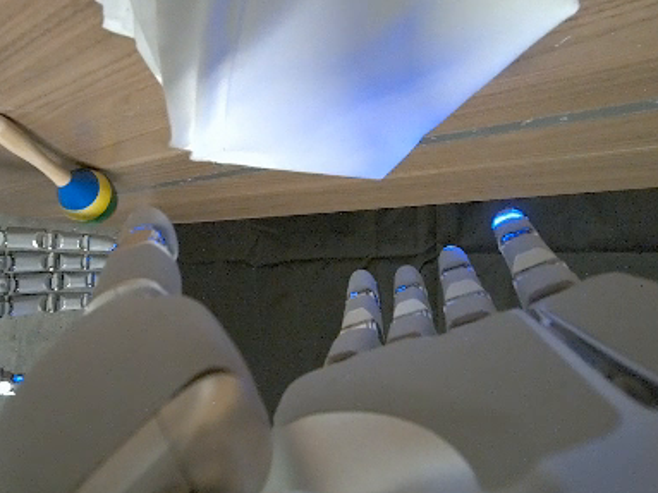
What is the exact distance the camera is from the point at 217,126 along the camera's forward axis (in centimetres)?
14.4

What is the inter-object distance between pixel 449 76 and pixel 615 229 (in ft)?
1.763

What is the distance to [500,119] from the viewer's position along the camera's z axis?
285 millimetres

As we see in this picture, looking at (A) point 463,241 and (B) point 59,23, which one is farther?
(A) point 463,241

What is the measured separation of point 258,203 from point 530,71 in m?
0.428

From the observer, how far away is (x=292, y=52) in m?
0.126

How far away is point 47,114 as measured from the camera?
269 millimetres

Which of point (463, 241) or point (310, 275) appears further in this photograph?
point (310, 275)

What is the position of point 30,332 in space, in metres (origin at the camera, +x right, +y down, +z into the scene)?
(-0.625, 0.165, 0.749)

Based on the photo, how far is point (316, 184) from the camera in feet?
1.524

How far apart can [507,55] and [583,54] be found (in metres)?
0.091

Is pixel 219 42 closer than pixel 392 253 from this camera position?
Yes

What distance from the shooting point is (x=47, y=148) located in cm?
33.7

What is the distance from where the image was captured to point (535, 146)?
33.8 cm

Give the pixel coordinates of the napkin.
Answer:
[325,33]

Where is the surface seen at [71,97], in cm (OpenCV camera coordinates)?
(-17.5, -9.3, 24.3)

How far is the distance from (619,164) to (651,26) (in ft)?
0.783

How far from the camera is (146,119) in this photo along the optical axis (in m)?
0.280
